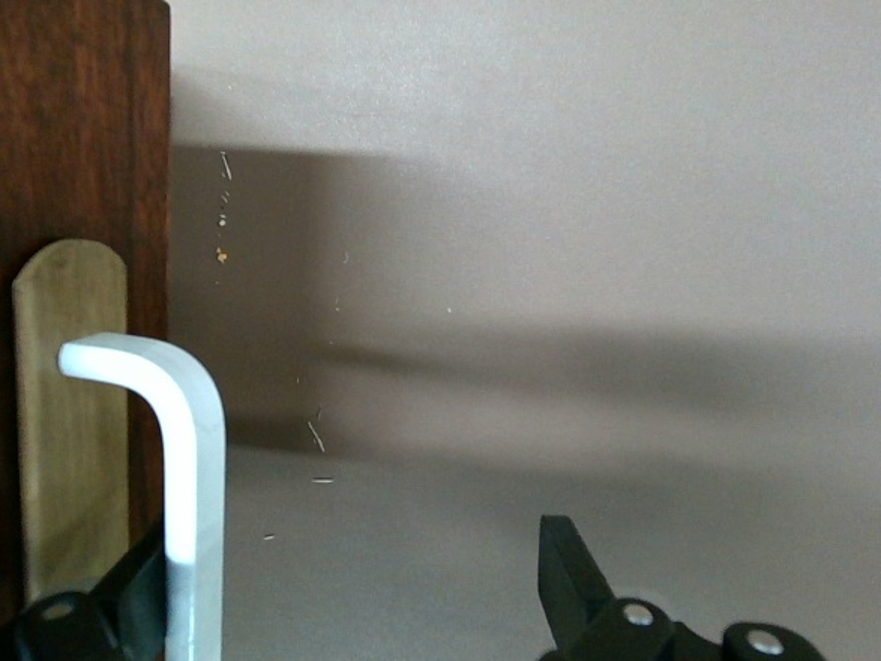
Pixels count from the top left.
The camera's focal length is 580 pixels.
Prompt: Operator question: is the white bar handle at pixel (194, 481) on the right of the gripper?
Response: no

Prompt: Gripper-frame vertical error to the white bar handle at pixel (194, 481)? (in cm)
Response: up 2.9cm

